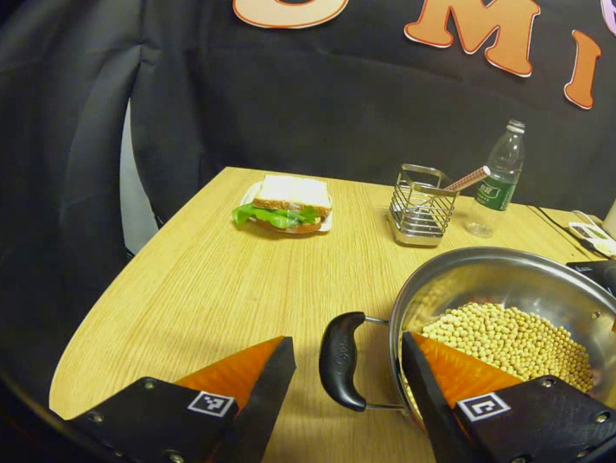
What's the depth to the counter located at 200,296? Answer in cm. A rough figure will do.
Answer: 27
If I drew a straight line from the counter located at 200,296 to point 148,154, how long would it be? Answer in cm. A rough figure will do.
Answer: 55
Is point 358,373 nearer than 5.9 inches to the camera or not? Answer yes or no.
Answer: no
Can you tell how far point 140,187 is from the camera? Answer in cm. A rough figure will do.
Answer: 66
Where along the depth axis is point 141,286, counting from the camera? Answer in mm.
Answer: 267
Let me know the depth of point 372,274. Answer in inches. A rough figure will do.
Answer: 13
